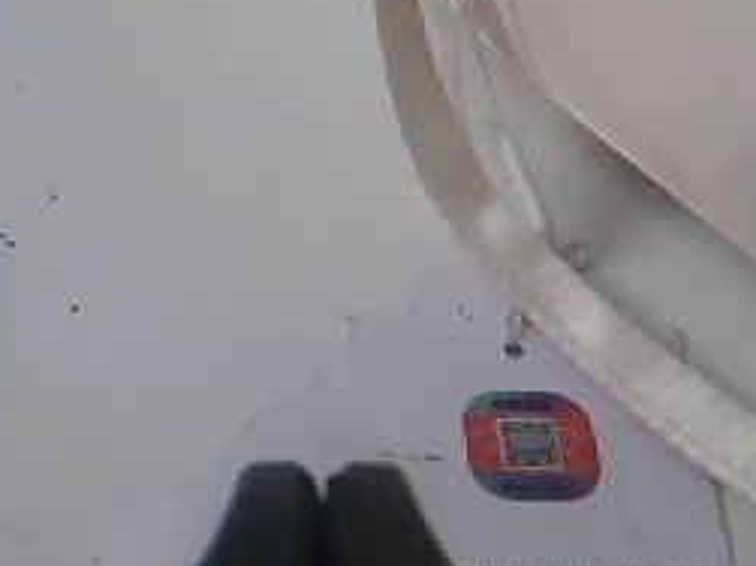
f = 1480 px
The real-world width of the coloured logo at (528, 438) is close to 25 mm.
